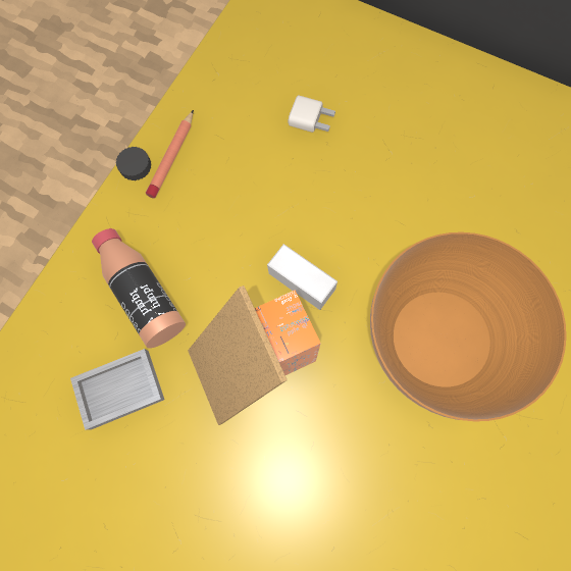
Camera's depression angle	74 deg
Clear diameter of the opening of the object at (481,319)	17.6 cm
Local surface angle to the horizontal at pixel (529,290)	77 deg
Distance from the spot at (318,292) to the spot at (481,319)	18.8 cm
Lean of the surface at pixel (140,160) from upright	90 deg
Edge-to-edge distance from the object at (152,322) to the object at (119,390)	0.5 cm
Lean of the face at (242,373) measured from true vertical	29 deg
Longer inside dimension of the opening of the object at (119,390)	7.2 cm
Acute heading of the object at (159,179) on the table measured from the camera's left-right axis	69 deg
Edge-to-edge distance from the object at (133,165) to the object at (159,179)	1.1 cm
